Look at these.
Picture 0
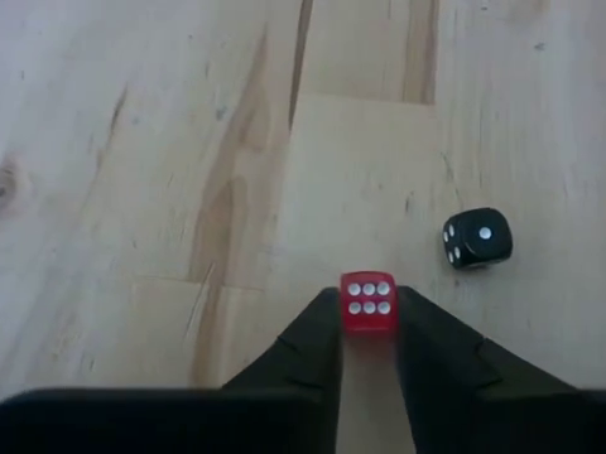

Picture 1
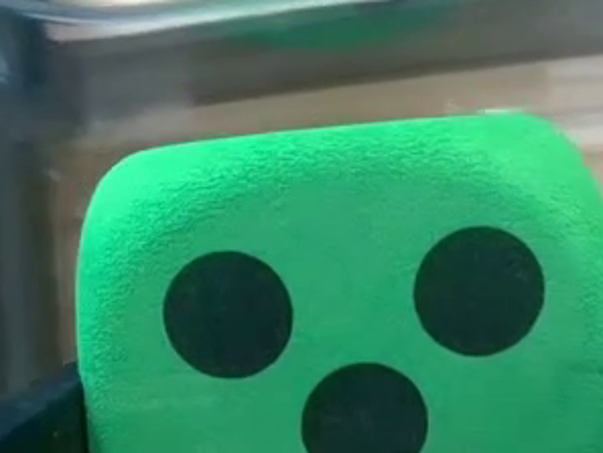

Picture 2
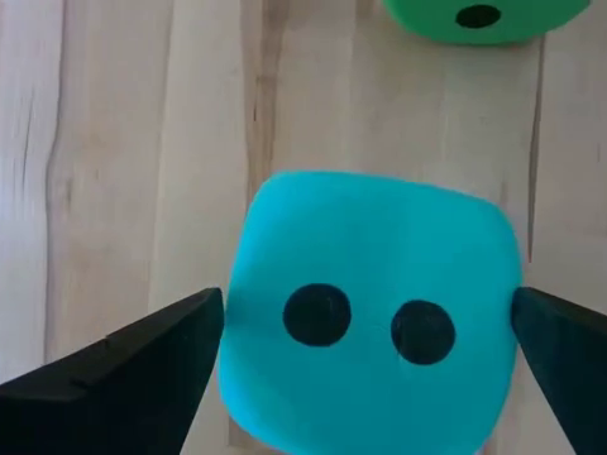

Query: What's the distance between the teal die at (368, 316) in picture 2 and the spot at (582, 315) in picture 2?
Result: About 4.9 cm, straight-line.
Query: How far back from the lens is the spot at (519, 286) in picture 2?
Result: Close to 10.6 cm.
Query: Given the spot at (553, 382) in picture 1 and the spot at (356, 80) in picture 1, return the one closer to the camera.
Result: Pretty sure it's the spot at (553, 382) in picture 1.
